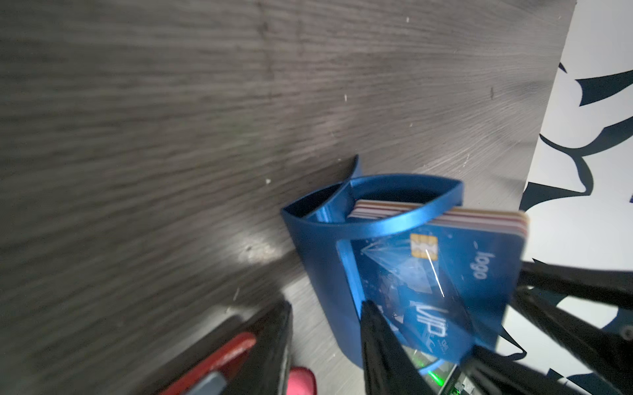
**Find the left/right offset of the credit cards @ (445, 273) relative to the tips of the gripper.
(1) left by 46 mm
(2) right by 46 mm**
(2)

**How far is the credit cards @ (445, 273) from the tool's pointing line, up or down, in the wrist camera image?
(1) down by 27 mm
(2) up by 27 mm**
(2)

